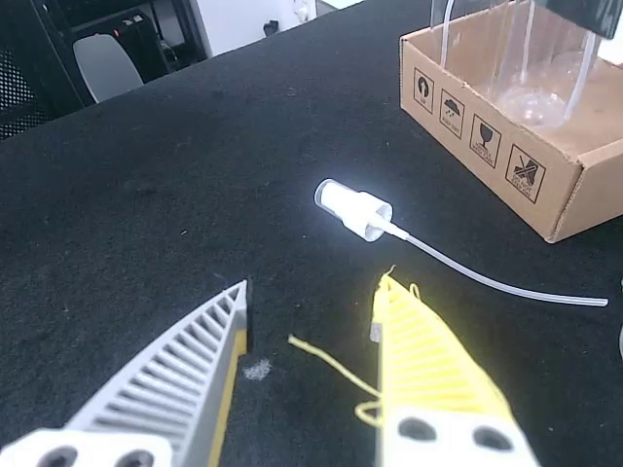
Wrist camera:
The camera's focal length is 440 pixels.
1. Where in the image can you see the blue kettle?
Blue kettle not visible
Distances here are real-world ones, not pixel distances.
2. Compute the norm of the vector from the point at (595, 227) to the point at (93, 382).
Approximately 30.5 cm
